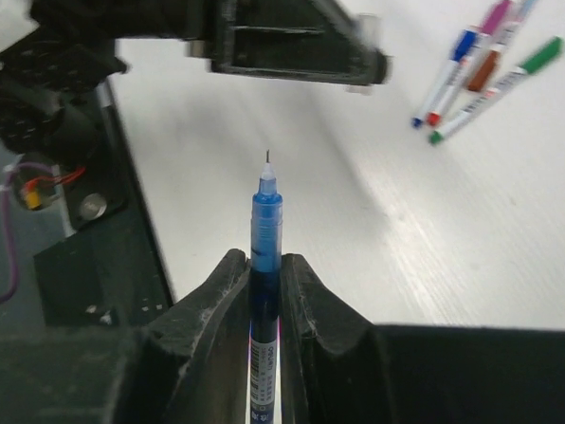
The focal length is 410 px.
[INFO] point column 107, row 230 z distance from camera (centimeters): 42.1
[INFO] point column 327, row 187 distance from lens (centimeters): 37.9
[INFO] estimated depth of point column 95, row 106 (centimeters): 46.4
